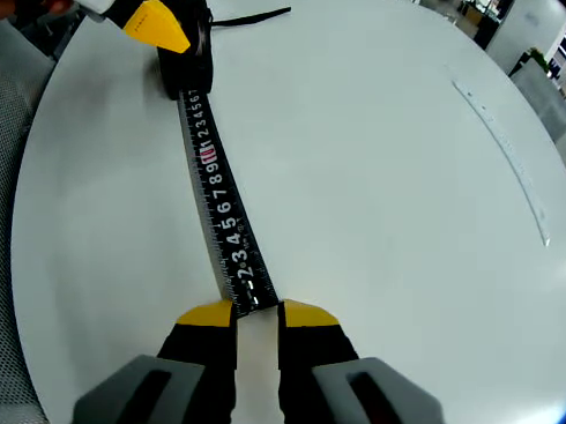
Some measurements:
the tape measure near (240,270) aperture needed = 2.7 centimeters
